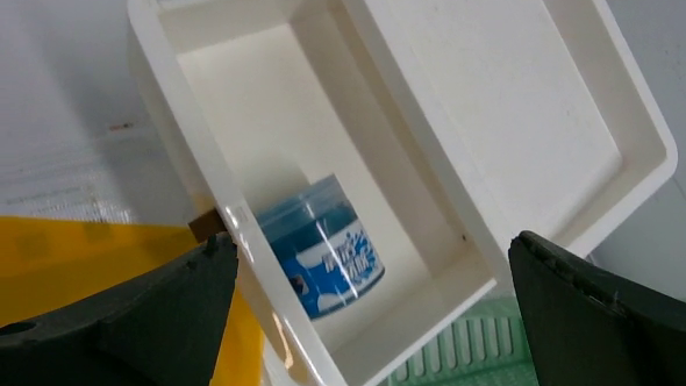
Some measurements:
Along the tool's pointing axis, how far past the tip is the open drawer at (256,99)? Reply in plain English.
16.7 cm.
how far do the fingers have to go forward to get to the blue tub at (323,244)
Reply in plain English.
Approximately 5.9 cm.
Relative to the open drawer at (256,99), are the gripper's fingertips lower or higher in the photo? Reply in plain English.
The gripper's fingertips are lower in the photo.
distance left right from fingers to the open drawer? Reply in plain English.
Roughly 7.4 cm to the left.
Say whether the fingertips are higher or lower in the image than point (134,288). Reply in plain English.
The fingertips are higher in the image.
